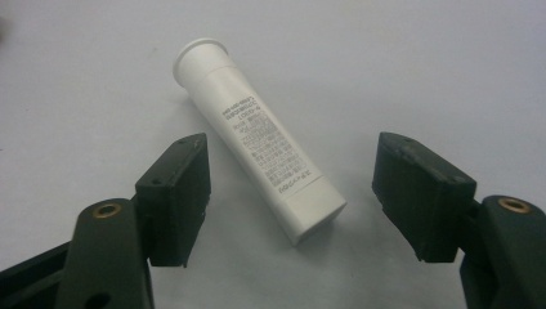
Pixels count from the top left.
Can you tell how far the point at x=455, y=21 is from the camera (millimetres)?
159 millimetres.
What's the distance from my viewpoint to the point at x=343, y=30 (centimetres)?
16 centimetres.
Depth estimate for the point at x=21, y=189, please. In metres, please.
0.11 metres.
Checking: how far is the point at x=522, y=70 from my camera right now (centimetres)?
14 centimetres.
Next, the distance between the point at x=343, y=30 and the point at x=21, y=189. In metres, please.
0.17 metres.
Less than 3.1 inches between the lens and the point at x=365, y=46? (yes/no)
No.
